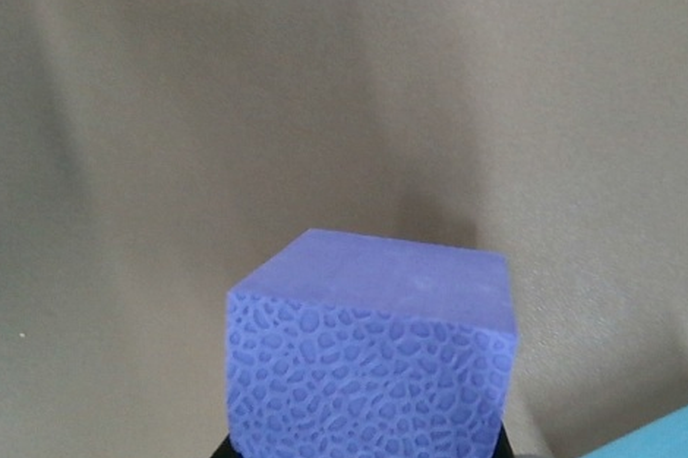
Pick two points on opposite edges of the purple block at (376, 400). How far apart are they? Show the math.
Real size ≈ 5.6 cm
Edge pixels: (229, 381), (500, 417)
Size in the image = √((500 - 229)² + (417 - 381)²) = 273 px
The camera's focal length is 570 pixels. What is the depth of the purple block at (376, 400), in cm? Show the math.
Depth = focal length · real size / size in the image = 570 · 5.6 / 273 = 11.7 cm
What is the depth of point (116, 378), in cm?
21.1
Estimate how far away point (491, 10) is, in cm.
18.7
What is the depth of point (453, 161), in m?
0.195
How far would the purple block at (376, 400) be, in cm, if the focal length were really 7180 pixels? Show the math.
Depth = focal length · real size / size in the image = 7180 · 5.6 / 273 = 147.3 cm
